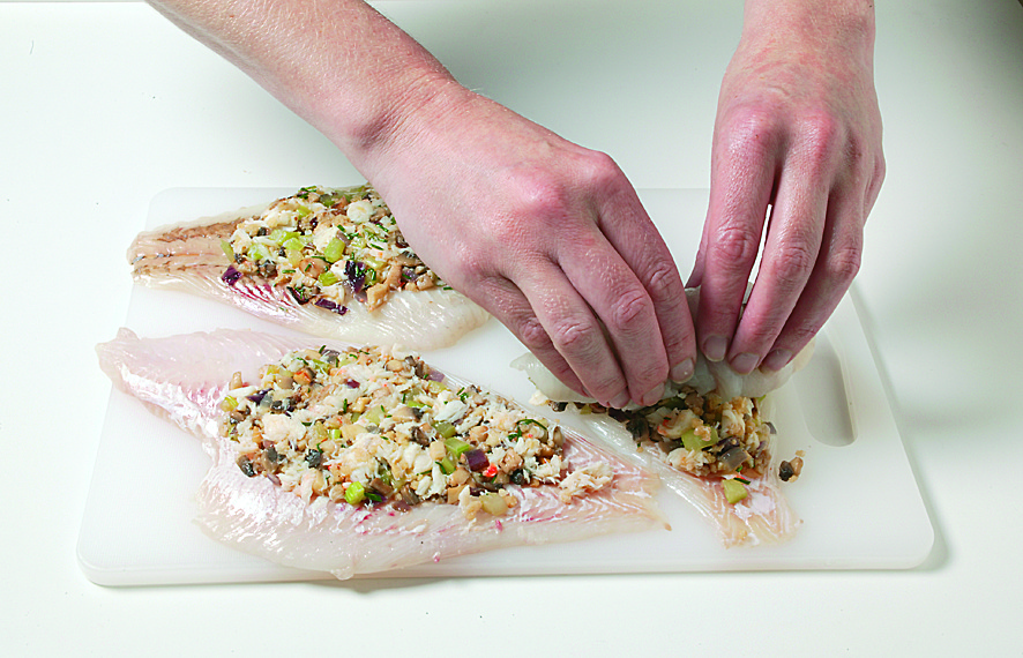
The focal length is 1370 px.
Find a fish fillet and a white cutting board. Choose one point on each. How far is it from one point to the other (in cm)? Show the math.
Fish fillet: at (328, 523), depth ≈ 59.0 cm
White cutting board: at (811, 419), depth ≈ 64.9 cm
Gap in the image plane ≈ 22.4 cm
Depth gap = 64.9 - 59.0 = 5.9 cm
Total distance = √(gap in the image plane² + depth gap²) = √(22.4² + 5.9²) = 23.2 cm
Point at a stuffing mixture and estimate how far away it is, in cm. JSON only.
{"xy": [394, 434], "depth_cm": 60.3}
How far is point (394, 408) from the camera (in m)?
0.614
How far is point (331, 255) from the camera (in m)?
0.689
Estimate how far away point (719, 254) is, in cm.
55.3
